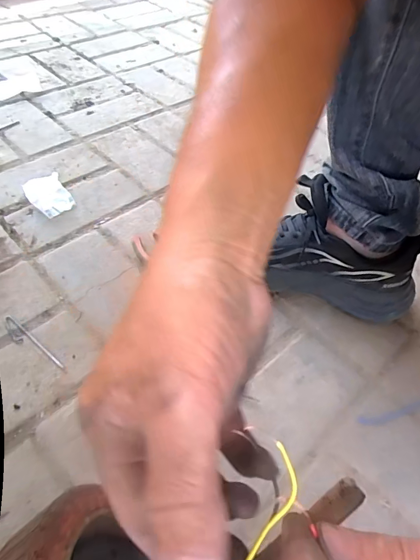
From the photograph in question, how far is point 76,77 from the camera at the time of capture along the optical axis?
2.740 ft

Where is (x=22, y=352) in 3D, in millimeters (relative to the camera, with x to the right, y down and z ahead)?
(-202, 79, 405)

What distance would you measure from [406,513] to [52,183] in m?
0.592

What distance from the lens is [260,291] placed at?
0.529 feet

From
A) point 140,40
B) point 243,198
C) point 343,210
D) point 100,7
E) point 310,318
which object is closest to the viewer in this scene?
point 243,198

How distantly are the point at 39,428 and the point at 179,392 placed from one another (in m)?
0.307

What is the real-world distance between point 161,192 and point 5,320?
295 mm

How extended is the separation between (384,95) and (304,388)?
0.295m

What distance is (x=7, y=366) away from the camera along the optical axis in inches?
15.46

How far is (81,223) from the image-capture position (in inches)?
21.17

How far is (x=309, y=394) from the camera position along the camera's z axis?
0.408m

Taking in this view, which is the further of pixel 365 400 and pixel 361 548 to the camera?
pixel 365 400

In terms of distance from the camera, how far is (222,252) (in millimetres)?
147

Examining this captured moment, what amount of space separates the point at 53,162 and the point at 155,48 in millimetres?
557

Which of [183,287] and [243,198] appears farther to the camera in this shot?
[243,198]

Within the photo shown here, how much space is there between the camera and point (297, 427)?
0.386 m

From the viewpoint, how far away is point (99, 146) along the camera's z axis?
0.667 m

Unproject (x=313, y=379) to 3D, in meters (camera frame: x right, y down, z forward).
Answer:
(0.116, 0.111, 0.418)

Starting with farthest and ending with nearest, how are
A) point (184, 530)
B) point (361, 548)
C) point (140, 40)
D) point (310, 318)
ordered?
point (140, 40)
point (310, 318)
point (361, 548)
point (184, 530)

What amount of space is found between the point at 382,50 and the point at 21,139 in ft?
1.948

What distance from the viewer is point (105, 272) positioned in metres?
0.482

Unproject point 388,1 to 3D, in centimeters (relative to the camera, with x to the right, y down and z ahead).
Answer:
(13.3, -20.8, 28.0)

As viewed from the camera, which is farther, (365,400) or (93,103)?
(93,103)
